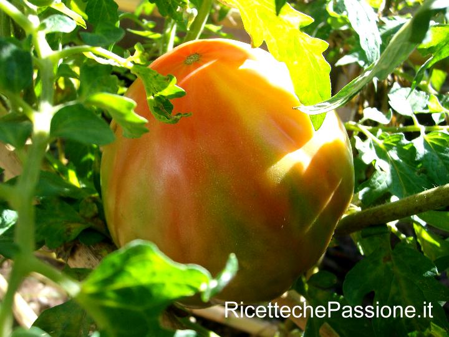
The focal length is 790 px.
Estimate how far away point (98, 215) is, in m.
0.41
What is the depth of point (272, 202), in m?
0.34
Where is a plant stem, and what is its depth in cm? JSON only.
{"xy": [396, 129], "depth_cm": 43.8}
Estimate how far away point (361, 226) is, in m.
0.40
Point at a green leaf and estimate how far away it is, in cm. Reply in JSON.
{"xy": [138, 289], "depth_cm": 23.6}
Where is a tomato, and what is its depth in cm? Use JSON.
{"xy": [231, 172], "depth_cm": 33.3}
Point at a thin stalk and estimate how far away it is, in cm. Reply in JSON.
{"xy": [55, 276], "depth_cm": 23.4}
